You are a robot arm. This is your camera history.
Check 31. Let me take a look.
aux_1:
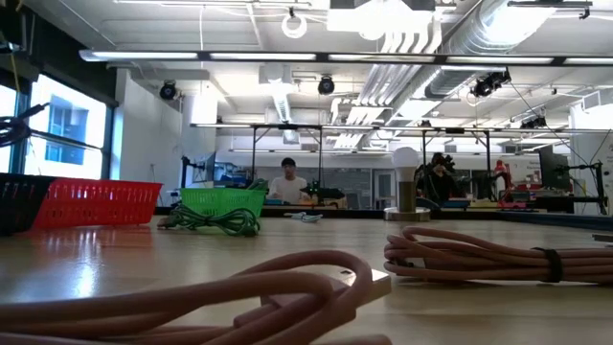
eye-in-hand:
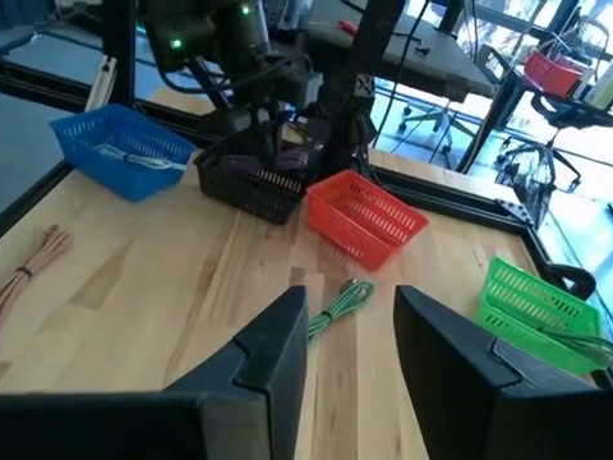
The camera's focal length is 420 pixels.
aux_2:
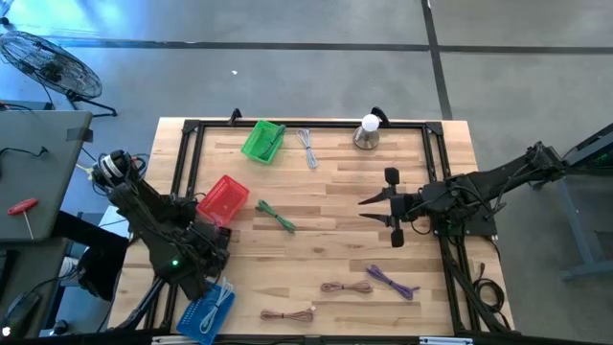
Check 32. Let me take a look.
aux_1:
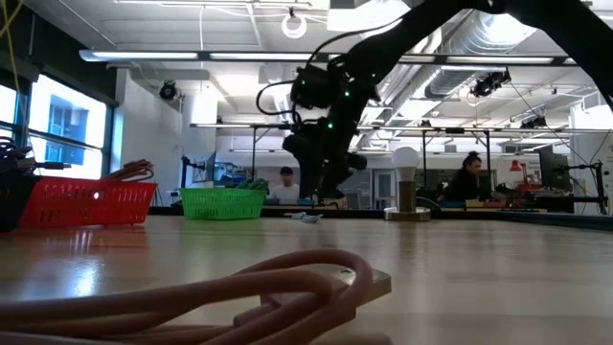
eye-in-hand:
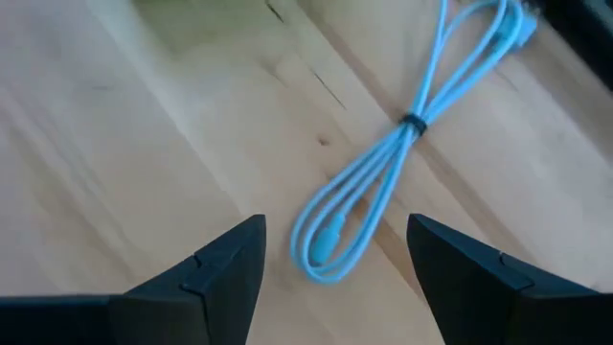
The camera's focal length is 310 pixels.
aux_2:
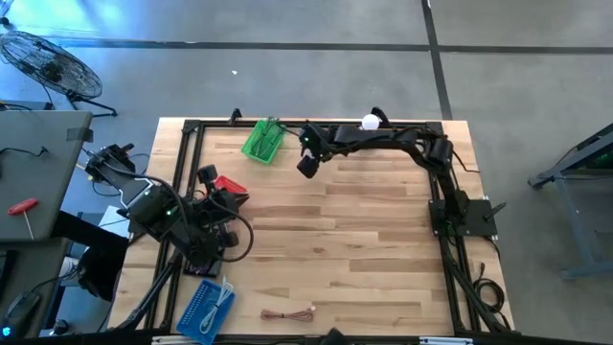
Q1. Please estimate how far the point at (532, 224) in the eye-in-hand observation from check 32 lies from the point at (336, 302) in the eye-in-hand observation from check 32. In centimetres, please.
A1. about 10.2 centimetres

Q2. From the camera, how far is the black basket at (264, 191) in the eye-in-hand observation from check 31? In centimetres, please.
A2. about 56.2 centimetres

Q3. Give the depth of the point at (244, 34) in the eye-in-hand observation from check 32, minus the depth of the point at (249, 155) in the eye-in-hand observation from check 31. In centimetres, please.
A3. -49.1 centimetres

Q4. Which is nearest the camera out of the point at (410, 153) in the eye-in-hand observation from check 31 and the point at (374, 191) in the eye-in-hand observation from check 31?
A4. the point at (374, 191) in the eye-in-hand observation from check 31

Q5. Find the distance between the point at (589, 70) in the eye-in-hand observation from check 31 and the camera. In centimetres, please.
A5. about 204.5 centimetres

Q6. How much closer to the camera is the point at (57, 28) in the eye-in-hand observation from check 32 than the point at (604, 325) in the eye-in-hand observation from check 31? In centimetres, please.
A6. 35.7 centimetres

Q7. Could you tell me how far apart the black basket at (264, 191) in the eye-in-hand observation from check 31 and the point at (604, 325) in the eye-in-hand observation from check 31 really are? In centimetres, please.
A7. about 47.5 centimetres

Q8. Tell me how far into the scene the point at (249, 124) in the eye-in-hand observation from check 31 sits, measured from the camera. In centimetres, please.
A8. about 47.5 centimetres

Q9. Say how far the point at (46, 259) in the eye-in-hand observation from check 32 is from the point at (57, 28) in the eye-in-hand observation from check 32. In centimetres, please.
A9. about 11.9 centimetres

